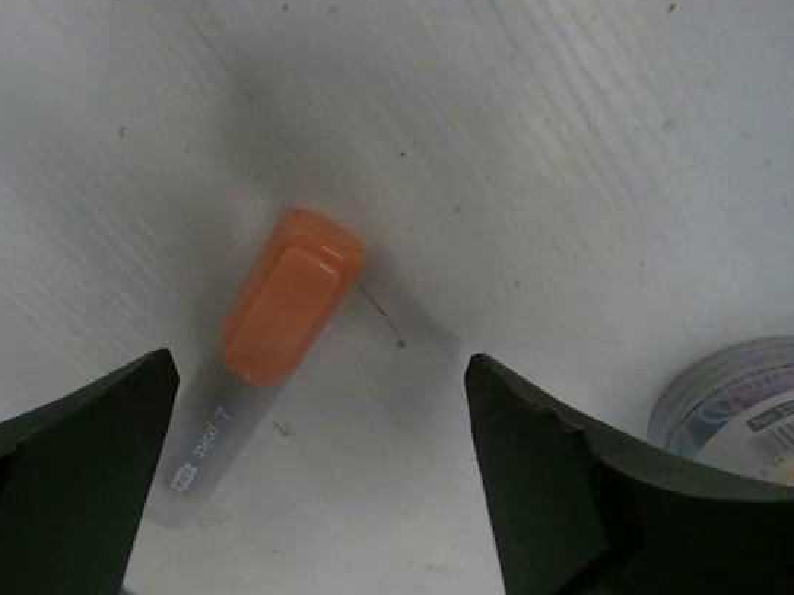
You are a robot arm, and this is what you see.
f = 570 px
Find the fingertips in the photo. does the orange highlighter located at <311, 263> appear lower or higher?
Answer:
Higher.
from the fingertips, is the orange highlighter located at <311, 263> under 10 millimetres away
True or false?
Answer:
False.
